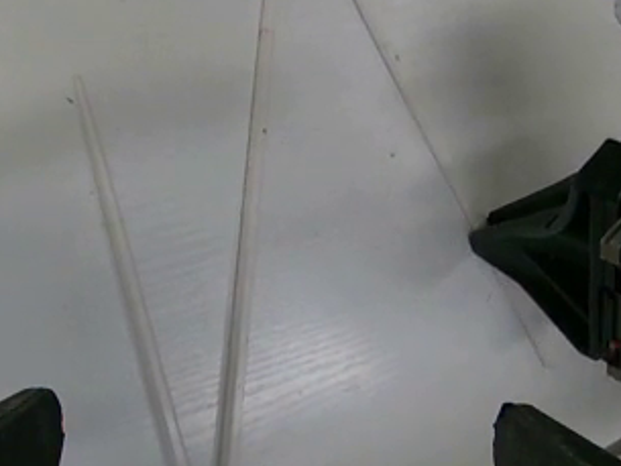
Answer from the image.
**Question:** the depth at the point at (224, 45)? Roughly is fine.
**Answer:** about 30 cm

**Question:** Depth estimate for the point at (35, 298), please. Roughly is fine.
**Answer:** about 27 cm

**Question:** The point at (218, 218) is how far from the camera? Roughly is fine.
**Answer:** about 30 cm

**Question:** Camera-wise, the point at (440, 361) or the point at (41, 426), which is closer?
**Answer:** the point at (41, 426)

